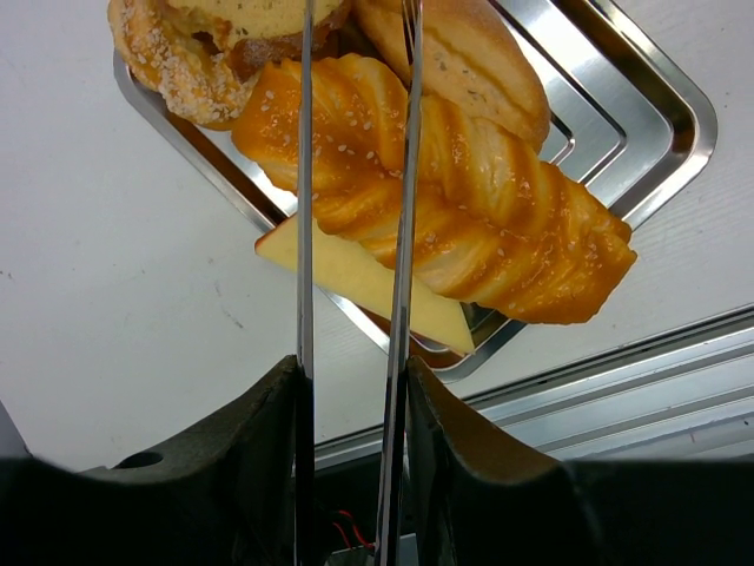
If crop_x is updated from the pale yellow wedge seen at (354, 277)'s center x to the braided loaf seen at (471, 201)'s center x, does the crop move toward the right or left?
right
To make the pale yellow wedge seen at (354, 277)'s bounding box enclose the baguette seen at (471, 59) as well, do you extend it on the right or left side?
right
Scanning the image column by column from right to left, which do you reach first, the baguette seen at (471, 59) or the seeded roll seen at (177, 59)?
the baguette
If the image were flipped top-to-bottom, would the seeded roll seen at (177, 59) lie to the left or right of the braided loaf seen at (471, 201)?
left
